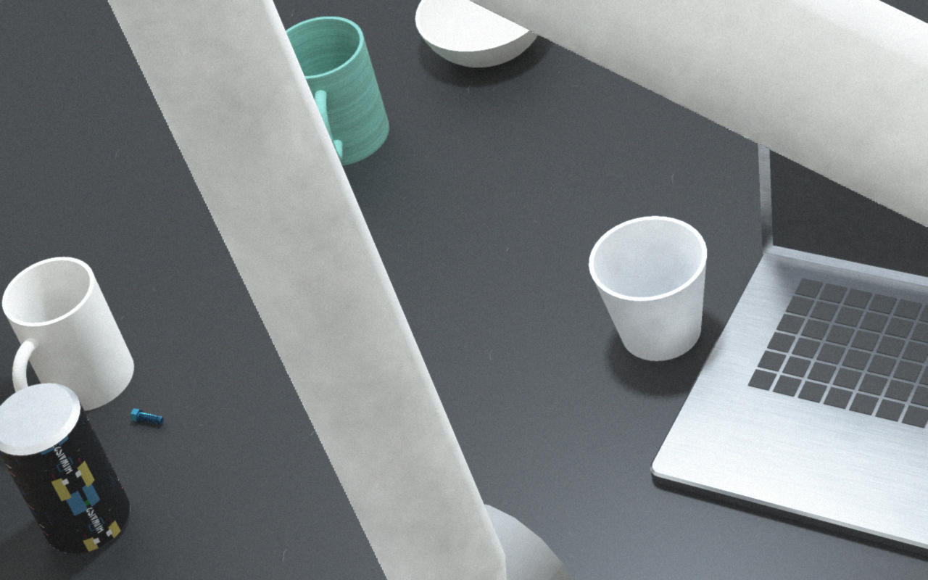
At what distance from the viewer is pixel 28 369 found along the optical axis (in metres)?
1.620

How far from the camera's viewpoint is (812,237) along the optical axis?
150.3cm

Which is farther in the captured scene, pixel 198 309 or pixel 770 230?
pixel 198 309

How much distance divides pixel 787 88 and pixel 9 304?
0.914m

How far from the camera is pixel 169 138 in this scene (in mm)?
1793

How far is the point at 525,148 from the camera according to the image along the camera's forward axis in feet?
5.545

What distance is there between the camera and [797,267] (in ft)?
4.976

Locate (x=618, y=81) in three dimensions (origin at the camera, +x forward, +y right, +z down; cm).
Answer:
(172.7, 13.2, -17.9)

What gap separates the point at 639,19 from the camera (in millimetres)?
768

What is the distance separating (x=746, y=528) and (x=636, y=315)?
0.177 m

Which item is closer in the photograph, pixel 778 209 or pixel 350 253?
pixel 350 253

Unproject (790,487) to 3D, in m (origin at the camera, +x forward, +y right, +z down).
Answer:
(1.375, 0.223, 0.135)

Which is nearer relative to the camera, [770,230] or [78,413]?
[78,413]

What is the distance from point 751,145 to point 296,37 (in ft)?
1.297

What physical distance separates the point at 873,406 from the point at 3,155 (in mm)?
841

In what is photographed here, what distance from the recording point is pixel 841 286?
1495 mm

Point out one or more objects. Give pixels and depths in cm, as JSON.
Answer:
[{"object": "bowl", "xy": [470, 33], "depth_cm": 180.6}, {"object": "mug", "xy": [343, 86], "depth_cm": 166.5}]

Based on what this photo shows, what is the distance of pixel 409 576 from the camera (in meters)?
1.151
